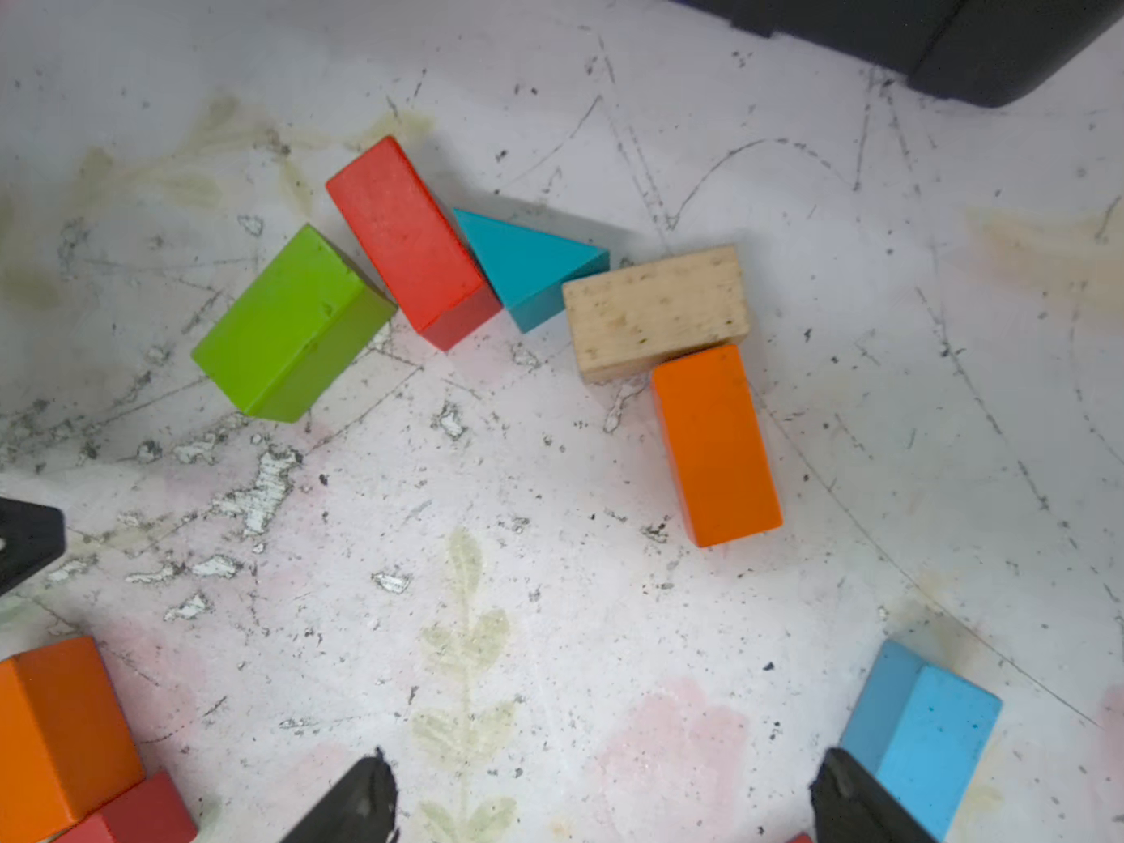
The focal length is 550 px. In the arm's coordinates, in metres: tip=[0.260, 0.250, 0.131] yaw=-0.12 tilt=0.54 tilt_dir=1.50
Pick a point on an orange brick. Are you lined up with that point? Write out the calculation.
Orange brick: at (715, 446)
Where the gripper would land: (609, 643)
Error right in the image: about 0.035 m
Error up in the image: about 0.068 m
Image right, in the arm's axes = (cos(yaw), sin(yaw)) = (cos(-0.12), sin(-0.12)) = (0.993, -0.120)
Image up, in the arm's axes = (-sin(yaw), cos(yaw)) = (0.120, 0.993)
Move = error right * image right + error up * image up = 0.035 * (0.993, -0.120) + 0.068 * (0.120, 0.993) = (0.043, 0.063) m
Target = tip + move = (0.260, 0.250) + (0.043, 0.063) = (0.303, 0.313) m
Length of the move = sqrt(0.043^2 + 0.063^2) = 0.076 m
Lined up (within 0.02 m)? 0.076 >= 0.02, so no
